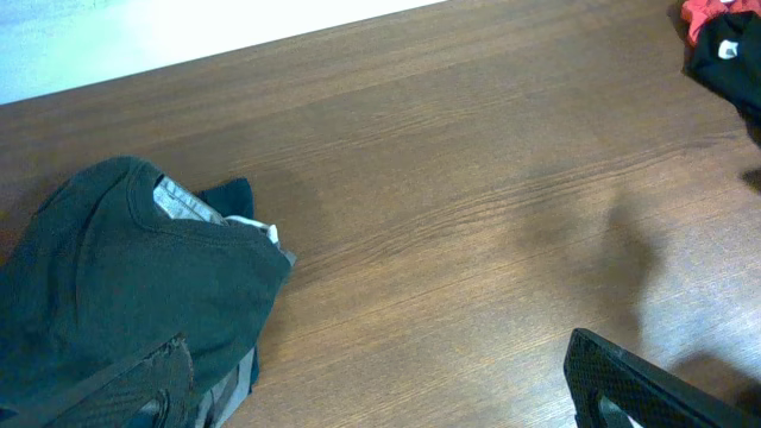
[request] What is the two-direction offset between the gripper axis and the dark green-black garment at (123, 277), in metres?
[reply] 0.238 m left, 0.135 m down
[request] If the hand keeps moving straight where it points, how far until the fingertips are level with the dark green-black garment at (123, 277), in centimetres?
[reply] 22.0 cm
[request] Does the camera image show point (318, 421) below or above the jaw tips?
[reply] below
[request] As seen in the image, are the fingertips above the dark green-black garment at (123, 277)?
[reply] no
